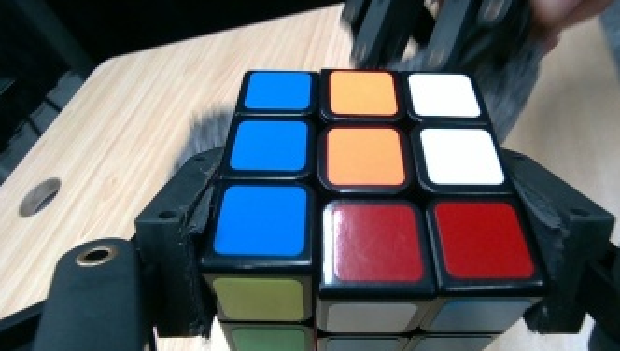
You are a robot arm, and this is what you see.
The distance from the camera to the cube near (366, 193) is 8.4 cm.
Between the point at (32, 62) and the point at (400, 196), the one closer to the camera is the point at (400, 196).
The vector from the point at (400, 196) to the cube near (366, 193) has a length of 0.7 cm.
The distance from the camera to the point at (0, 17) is 180.9 cm.
